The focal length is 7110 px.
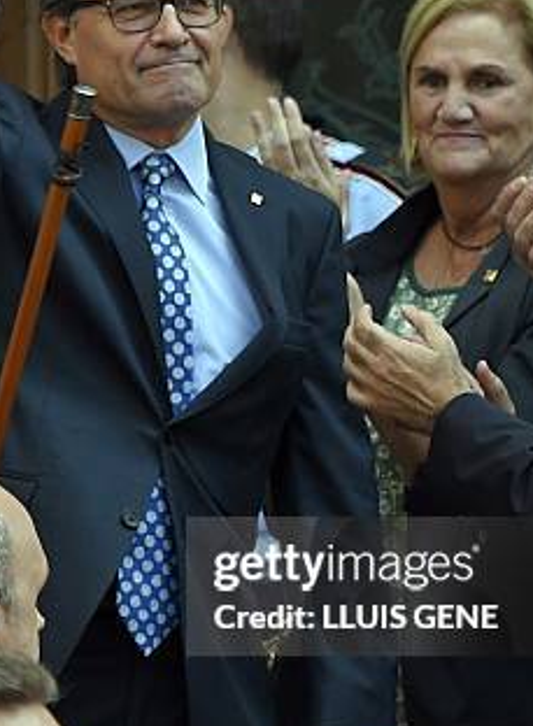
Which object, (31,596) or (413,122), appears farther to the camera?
(413,122)

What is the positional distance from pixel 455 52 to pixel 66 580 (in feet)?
6.64

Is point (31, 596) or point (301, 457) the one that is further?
point (301, 457)

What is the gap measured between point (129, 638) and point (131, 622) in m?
0.03

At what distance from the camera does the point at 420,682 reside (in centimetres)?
1053

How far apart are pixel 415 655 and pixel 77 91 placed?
1.29m

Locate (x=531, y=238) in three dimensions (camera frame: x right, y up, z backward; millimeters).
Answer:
(381, 179, -10204)

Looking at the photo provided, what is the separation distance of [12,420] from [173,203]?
2.02 feet

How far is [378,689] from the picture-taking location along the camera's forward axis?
1045cm

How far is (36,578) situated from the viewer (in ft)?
28.7

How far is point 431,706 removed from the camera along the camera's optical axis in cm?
1051

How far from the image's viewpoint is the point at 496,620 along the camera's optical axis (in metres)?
10.1

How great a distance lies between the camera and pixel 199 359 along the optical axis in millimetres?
10406

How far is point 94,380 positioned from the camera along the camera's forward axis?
33.6 ft

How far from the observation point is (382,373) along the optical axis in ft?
32.1

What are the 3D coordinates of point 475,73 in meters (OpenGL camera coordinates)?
(0.34, 0.47, -11.62)

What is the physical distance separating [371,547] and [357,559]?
0.14 ft

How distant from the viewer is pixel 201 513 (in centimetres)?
1021

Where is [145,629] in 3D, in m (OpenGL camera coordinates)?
(-0.17, -0.38, -10.02)

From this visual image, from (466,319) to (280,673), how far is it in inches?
30.8
